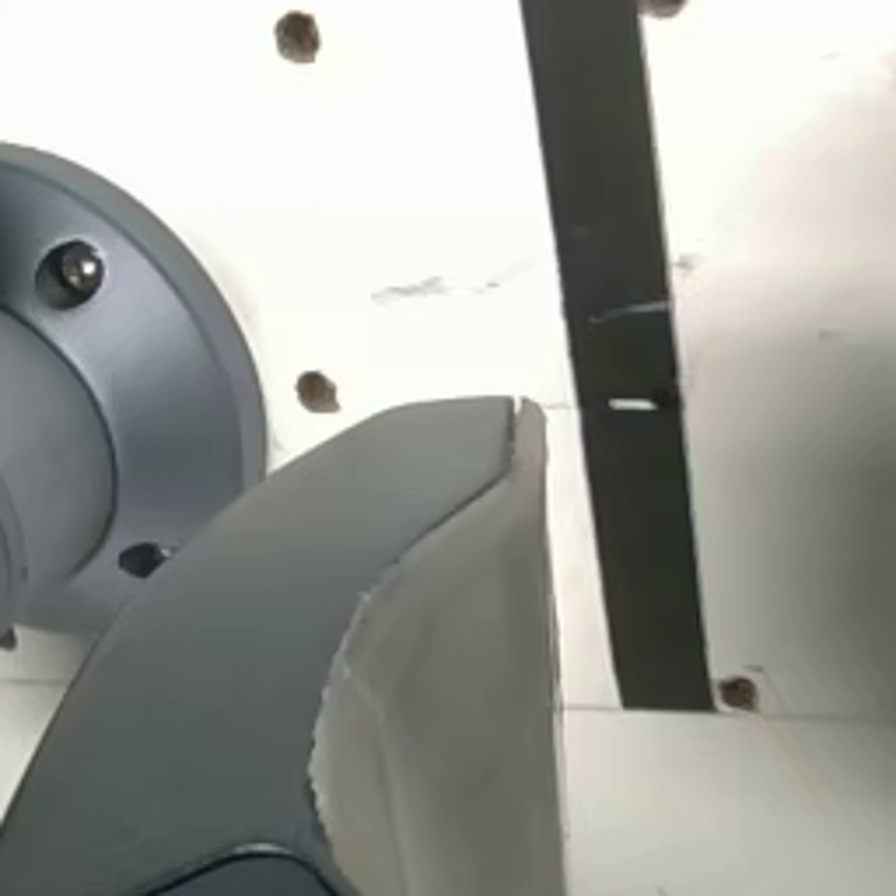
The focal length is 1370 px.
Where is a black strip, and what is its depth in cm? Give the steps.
Location: (621, 334)
Opposite edges: (566, 329), (671, 316)
Span in pixels = sqrt((671 - 566)^2 + (329 - 316)^2) = 106 px
Physical span: about 1.9 cm
Depth = focal length * physical span / span in pixels = 1370 * 1.9 / 106 = 24.6 cm
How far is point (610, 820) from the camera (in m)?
0.30
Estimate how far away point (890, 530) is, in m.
0.25
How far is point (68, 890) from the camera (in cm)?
7.4
